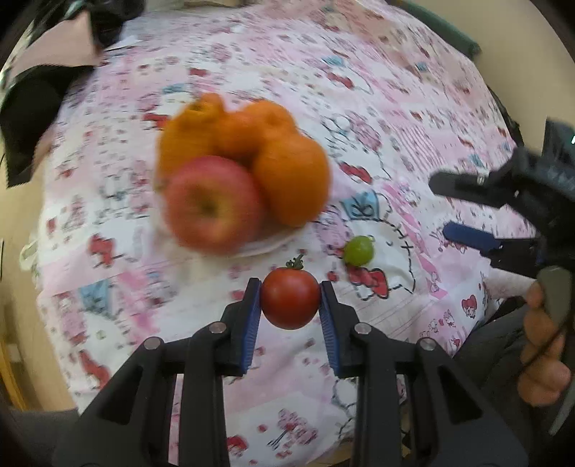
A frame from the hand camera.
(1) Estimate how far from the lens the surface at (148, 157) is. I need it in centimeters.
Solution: It's 23.7 centimeters away.
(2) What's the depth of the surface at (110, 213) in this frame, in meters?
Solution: Looks like 0.205 meters.
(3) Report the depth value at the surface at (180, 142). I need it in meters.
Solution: Looks like 0.170 meters.
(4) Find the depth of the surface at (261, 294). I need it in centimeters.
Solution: I'd say 11.1 centimeters.
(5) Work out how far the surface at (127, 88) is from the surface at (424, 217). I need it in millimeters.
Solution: About 567 millimeters.
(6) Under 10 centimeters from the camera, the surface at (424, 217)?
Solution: no
